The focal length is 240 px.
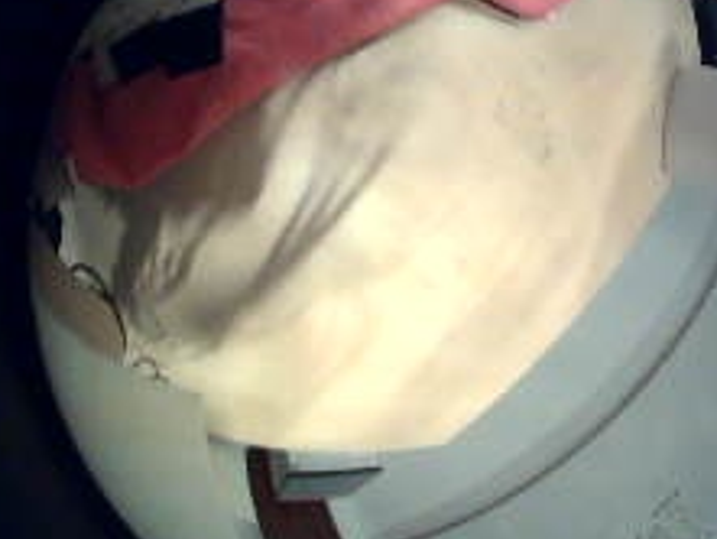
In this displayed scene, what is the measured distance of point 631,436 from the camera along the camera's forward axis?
0.943 ft

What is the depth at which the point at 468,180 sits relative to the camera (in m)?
0.117

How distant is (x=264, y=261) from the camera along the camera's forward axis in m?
0.126

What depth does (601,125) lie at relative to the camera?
97 millimetres

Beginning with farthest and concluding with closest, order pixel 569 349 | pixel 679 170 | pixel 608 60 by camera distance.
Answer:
pixel 569 349 > pixel 679 170 > pixel 608 60

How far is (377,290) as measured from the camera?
0.147 meters

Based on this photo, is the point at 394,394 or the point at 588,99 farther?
the point at 394,394

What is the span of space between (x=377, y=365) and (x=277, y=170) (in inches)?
5.82

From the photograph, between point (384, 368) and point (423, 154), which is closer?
point (423, 154)

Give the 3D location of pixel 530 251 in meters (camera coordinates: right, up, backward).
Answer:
(0.129, 0.012, -0.154)

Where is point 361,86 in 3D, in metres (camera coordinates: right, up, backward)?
(-0.005, 0.075, -0.088)

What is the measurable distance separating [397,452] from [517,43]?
1249 millimetres

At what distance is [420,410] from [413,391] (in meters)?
0.051

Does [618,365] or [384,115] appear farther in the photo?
[618,365]

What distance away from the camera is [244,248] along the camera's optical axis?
12.1 cm

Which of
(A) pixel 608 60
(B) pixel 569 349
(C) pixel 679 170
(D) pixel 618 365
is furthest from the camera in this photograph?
(B) pixel 569 349

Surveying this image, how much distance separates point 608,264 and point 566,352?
506 mm

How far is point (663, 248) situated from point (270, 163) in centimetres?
91.2

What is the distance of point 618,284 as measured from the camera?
43.2cm

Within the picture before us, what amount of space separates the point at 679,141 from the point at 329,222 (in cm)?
36.5

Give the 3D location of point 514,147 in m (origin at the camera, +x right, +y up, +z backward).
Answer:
(0.083, 0.071, -0.107)

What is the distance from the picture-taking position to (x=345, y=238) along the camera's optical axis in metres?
0.127

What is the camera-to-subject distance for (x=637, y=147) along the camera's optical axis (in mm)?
108
